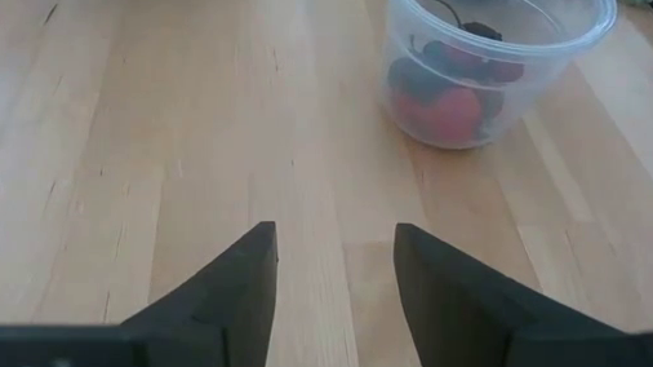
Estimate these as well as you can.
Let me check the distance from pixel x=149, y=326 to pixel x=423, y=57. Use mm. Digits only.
186
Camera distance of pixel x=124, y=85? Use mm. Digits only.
257
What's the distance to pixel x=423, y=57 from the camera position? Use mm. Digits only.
209
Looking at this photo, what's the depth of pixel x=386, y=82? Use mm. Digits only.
253
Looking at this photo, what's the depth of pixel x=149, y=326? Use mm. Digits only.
56
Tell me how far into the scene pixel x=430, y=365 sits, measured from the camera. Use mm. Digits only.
88
